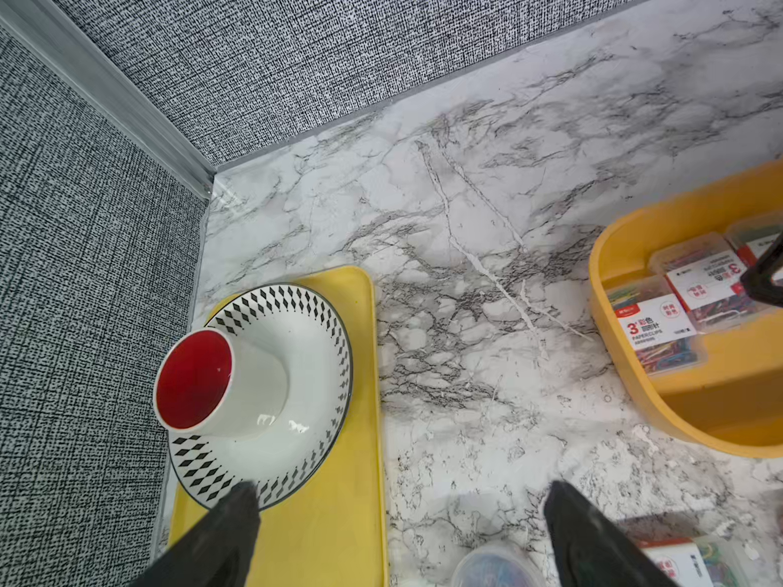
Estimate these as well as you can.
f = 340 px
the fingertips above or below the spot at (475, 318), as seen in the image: Below.
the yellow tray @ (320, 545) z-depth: 28.3cm.
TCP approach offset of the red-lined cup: 19.3cm.
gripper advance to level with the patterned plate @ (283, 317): 25.5cm.
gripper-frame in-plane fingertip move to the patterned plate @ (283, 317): Left by 12.0cm / down by 8.4cm.
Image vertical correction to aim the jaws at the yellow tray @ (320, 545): Down.
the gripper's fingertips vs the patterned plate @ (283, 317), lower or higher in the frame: Lower.
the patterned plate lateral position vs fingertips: Left by 12.0cm.
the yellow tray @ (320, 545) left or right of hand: Left.
